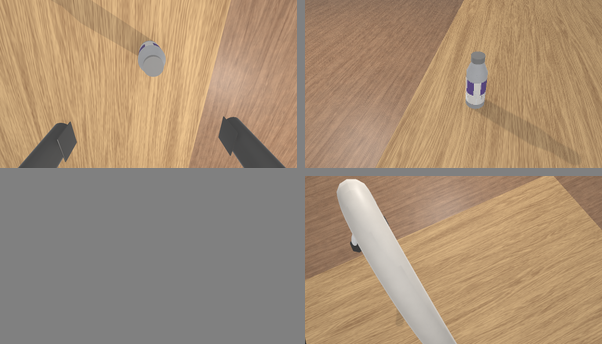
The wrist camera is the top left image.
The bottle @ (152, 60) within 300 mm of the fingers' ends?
Yes
